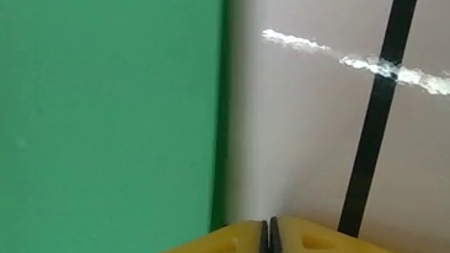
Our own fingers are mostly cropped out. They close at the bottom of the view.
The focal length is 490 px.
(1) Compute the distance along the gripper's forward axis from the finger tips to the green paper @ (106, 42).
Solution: Around 43 millimetres
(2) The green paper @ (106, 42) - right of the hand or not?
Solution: Nope
